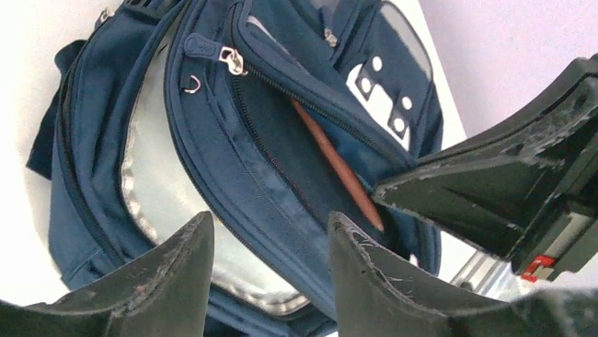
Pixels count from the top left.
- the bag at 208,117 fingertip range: 3.2 inches
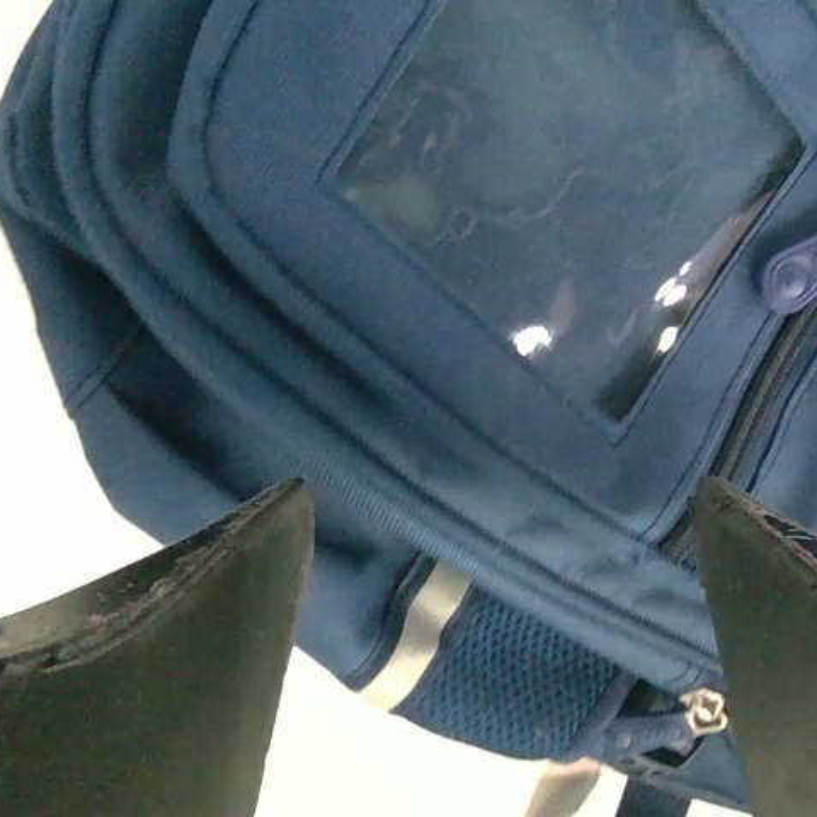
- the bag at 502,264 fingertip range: 1.9 inches
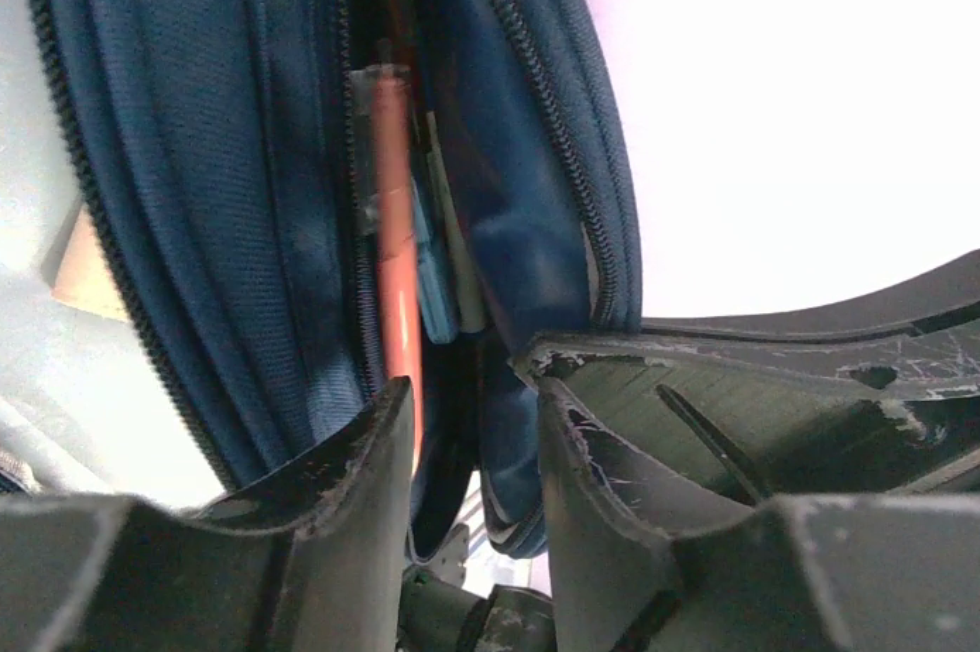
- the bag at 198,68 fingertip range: 3.6 inches
